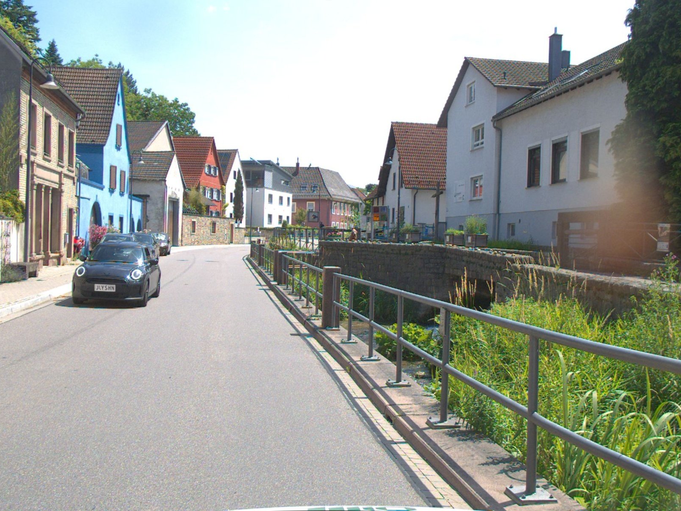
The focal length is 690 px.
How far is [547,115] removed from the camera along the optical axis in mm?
30418

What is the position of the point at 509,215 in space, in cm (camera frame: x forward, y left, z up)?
(3451, -844, 189)

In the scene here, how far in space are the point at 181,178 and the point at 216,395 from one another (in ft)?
192

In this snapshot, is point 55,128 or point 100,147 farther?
point 100,147

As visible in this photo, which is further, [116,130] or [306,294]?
[116,130]

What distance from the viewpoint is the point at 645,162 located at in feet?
69.0

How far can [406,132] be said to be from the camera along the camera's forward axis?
176 feet

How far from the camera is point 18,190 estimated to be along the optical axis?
23677 millimetres

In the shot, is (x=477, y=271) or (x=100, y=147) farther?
(x=100, y=147)

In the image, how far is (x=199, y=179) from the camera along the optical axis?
75150mm

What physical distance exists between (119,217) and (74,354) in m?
39.9

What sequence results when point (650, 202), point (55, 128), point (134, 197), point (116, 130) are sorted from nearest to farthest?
point (650, 202) < point (55, 128) < point (116, 130) < point (134, 197)

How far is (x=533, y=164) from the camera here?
118 feet

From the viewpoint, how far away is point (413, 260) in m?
20.2

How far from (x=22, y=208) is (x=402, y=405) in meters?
20.7

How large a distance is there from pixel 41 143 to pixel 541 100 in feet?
68.6

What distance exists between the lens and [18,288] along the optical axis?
19.1m

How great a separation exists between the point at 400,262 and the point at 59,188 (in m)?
17.0

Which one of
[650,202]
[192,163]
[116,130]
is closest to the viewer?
[650,202]

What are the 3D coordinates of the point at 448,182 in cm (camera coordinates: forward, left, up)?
(4330, -678, 434)

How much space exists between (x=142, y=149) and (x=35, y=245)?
126 ft

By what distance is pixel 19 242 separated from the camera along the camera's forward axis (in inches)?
926

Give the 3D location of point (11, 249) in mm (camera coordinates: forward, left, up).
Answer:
(22225, 10757, 185)
